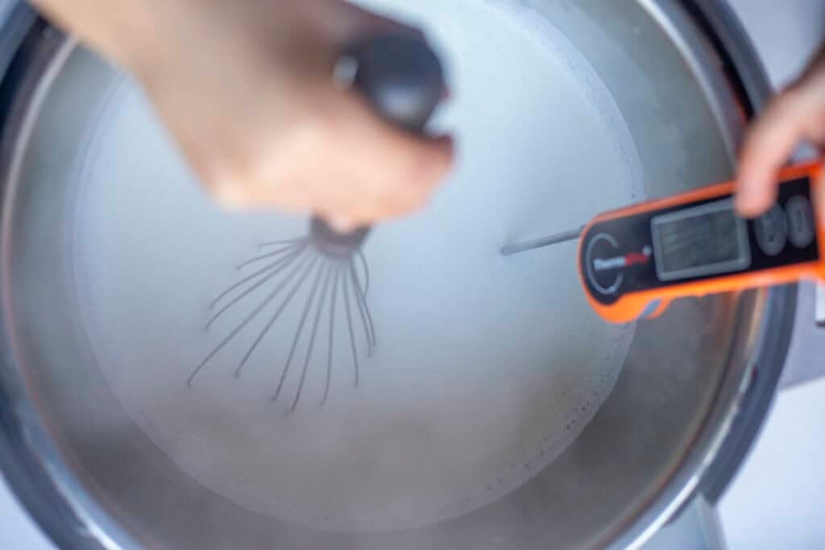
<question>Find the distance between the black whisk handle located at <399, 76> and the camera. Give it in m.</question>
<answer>~0.325 m</answer>
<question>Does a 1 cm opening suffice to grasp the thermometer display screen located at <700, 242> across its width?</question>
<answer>No</answer>
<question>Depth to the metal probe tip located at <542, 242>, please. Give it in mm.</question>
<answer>~520 mm</answer>
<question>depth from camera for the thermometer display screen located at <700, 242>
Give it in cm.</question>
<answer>~40.5 cm</answer>
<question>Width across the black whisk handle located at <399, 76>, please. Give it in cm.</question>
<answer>~3.1 cm</answer>
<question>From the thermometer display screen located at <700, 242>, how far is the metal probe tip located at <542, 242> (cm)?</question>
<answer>~12.4 cm</answer>
